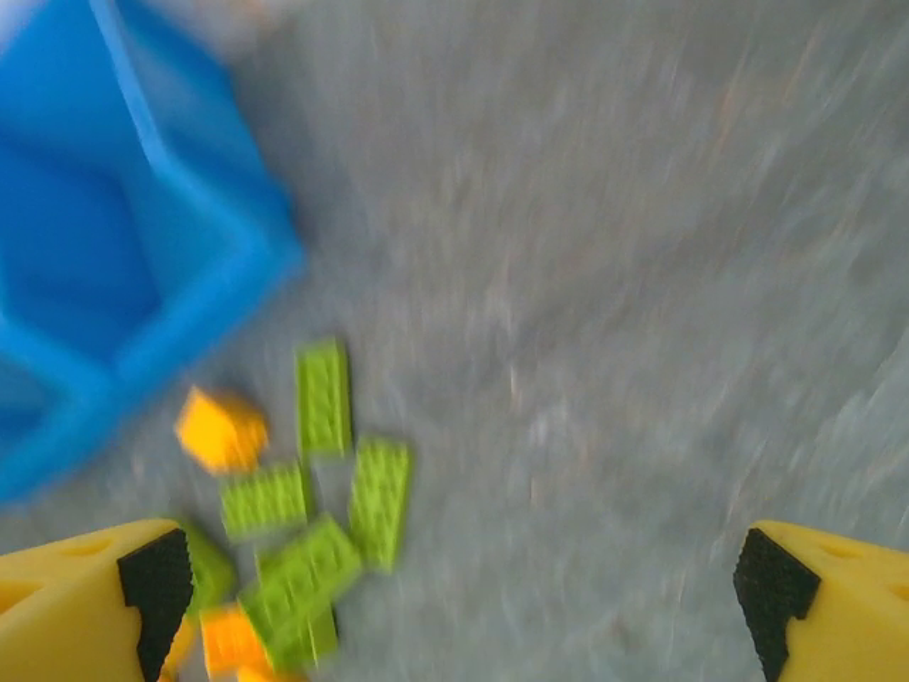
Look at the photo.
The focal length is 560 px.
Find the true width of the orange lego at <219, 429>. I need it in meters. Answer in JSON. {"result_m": 0.053}
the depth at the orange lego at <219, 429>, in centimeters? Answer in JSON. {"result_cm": 33.2}
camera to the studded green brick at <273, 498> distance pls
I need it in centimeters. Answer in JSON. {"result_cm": 33.4}
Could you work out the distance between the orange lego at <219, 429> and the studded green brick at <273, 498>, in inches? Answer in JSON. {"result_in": 2.1}
